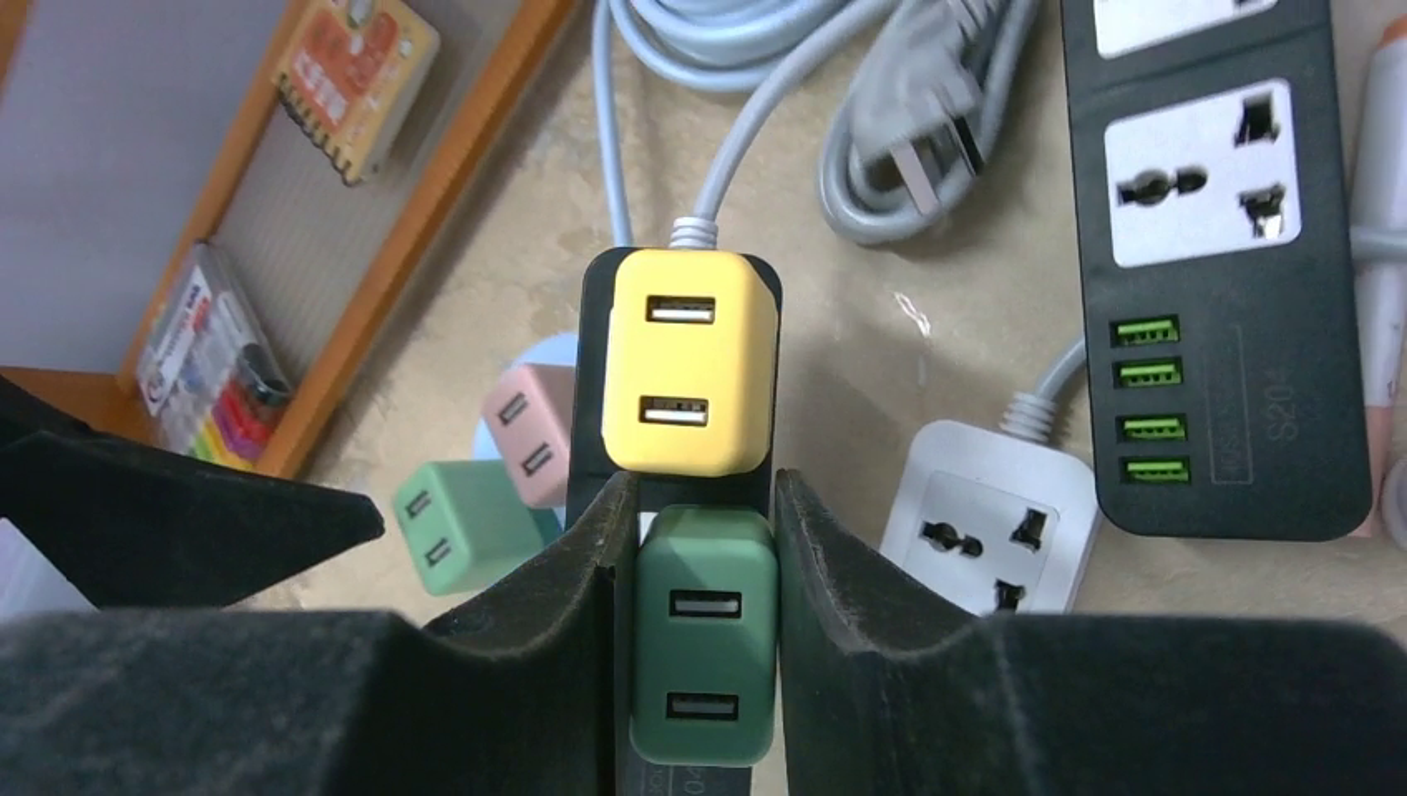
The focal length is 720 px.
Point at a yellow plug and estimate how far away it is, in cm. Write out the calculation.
Location: (691, 347)
Opposite edges: (683, 475), (698, 250)
Span in the image = sqrt((698 - 683)**2 + (475 - 250)**2) = 225 px
Real span ~ 3.9 cm
Distance from the camera = focal length * real span / span in the image = 720 * 3.9 / 225 = 12.5 cm
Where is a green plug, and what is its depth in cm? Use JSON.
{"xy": [705, 564], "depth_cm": 11.5}
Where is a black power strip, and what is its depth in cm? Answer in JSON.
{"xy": [1203, 95], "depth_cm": 14.9}
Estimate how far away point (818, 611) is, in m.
0.078
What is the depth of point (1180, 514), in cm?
15.2
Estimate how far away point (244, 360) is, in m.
0.371
